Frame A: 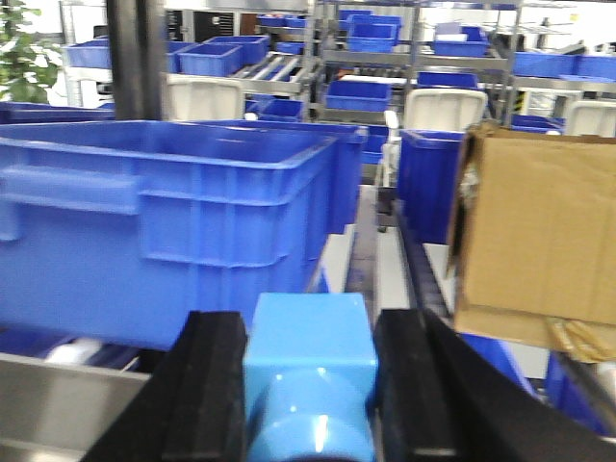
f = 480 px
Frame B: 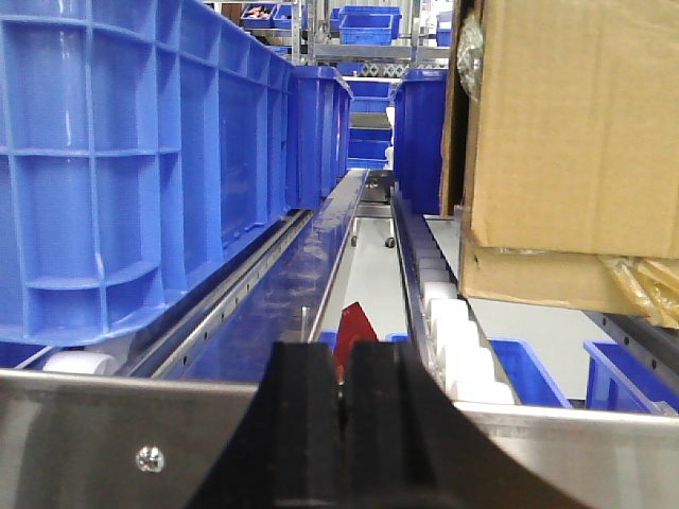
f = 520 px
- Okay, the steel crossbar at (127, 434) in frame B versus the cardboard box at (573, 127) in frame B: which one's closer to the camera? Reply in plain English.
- For the steel crossbar at (127, 434) in frame B versus the cardboard box at (573, 127) in frame B, closer to the camera is the steel crossbar.
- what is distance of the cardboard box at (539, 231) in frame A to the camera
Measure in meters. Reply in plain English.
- Seen from the camera, the cardboard box at (539, 231) in frame A lies at a depth of 0.414 m.
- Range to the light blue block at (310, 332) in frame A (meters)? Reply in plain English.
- The distance from the camera to the light blue block at (310, 332) in frame A is 0.102 m.
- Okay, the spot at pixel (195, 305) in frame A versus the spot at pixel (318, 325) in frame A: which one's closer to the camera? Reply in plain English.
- Between the spot at pixel (195, 305) in frame A and the spot at pixel (318, 325) in frame A, the one that comes first in depth is the spot at pixel (318, 325) in frame A.
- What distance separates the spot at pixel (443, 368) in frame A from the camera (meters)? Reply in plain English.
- The distance between the lens and the spot at pixel (443, 368) in frame A is 0.089 m.
